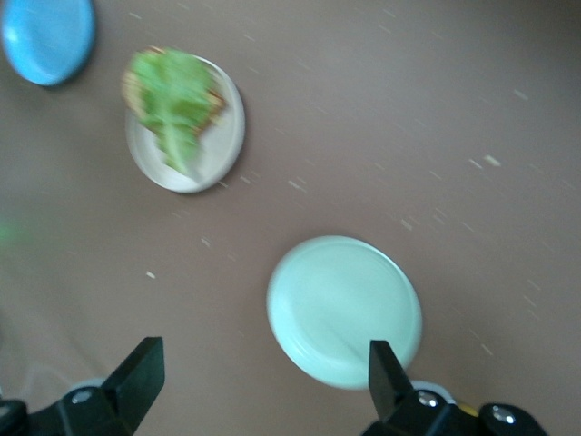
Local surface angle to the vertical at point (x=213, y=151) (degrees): 87
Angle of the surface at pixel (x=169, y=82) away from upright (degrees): 81
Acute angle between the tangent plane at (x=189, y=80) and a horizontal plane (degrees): 31
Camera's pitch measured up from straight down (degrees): 20
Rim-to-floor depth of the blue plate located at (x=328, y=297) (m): 0.021
